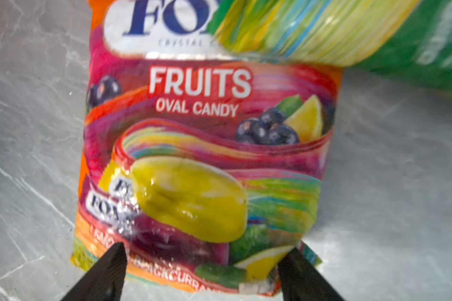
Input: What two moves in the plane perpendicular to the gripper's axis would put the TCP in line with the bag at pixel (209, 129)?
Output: Right 0.2 centimetres, up 5.1 centimetres.
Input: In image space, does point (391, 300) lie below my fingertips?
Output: Yes.
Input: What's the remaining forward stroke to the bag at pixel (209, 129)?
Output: 1.3 centimetres.
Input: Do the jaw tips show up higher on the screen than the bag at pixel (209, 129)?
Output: No.
